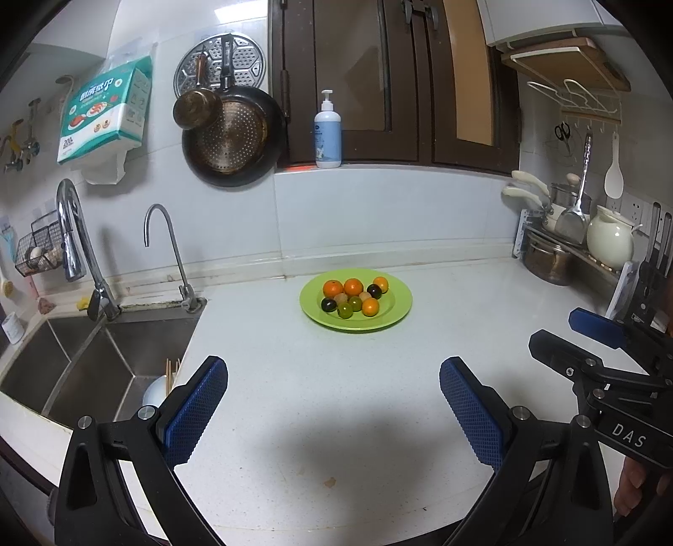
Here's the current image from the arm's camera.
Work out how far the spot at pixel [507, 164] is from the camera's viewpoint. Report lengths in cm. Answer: The camera is 60.8 cm from the spot at pixel [507, 164].
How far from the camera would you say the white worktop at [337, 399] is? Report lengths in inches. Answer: Close to 12.1 in.
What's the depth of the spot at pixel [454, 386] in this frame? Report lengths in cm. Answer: 9.1 cm or so.
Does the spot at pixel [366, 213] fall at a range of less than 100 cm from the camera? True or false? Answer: True.
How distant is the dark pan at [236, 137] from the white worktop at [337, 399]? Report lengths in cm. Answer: approx 48.0 cm
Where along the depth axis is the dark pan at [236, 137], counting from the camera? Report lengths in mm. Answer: 409 mm or so.
